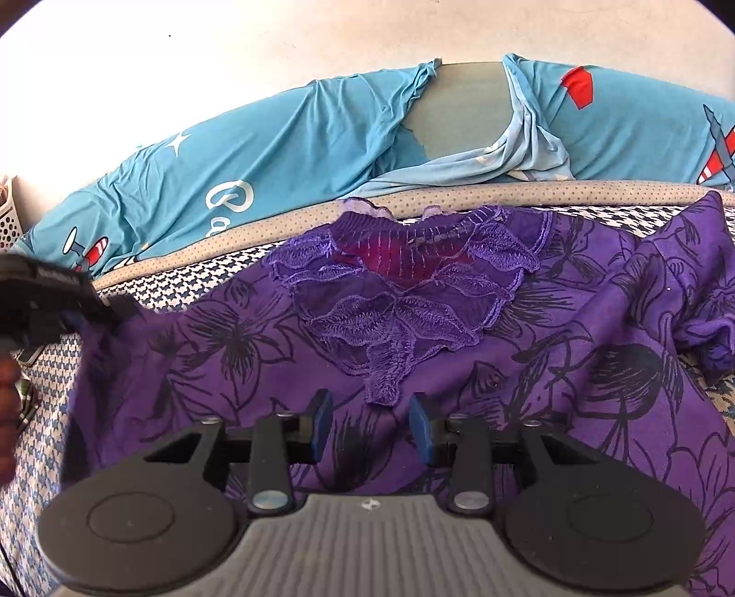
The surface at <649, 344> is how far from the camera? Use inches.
Approximately 5.9in.
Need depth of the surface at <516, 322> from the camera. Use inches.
Roughly 8.5in.
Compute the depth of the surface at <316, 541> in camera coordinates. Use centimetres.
4.5cm or so.
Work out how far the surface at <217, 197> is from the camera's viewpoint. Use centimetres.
Roughly 41.7cm.
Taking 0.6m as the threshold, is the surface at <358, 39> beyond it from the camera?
no
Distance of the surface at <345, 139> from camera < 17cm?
no
